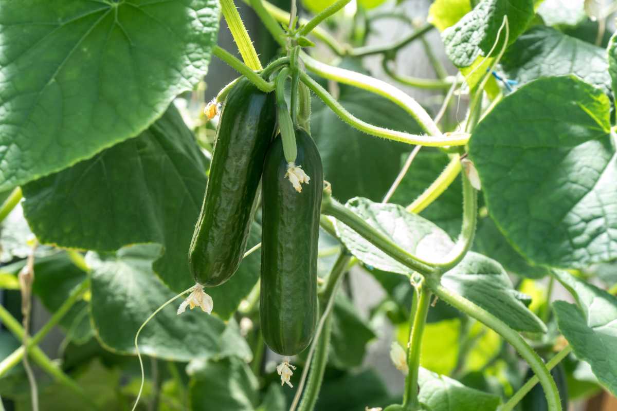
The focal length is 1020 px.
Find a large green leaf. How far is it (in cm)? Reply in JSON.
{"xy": [435, 247], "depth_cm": 79.4}
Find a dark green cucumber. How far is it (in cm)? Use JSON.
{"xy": [289, 247], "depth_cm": 60.9}
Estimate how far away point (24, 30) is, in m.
0.642
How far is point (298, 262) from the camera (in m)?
0.611
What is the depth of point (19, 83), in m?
0.624
